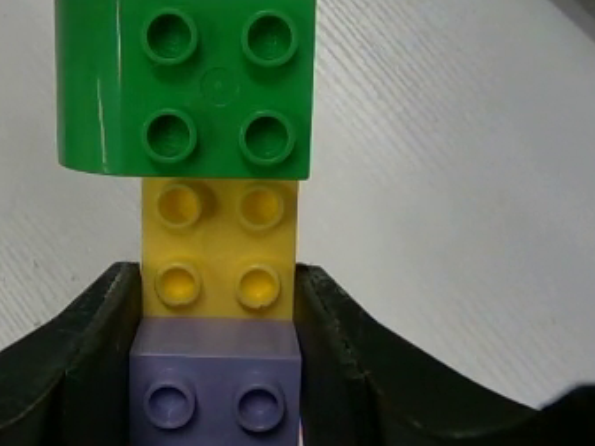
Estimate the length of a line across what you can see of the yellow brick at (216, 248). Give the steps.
Physical size ≈ 3.0 cm
Opposite edges: (142, 246), (294, 251)
Size in the image = √((294 − 142)² + (251 − 246)²) = 152 px
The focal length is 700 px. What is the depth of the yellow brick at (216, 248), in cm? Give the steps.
Depth = focal length × physical size / size in the image = 700 × 3.0 / 152 = 13.8 cm
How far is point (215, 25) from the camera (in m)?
0.114
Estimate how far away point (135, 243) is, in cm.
29.1
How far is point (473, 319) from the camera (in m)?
0.269
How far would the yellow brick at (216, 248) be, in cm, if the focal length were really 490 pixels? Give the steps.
Depth = focal length × physical size / size in the image = 490 × 3.0 / 152 = 9.7 cm
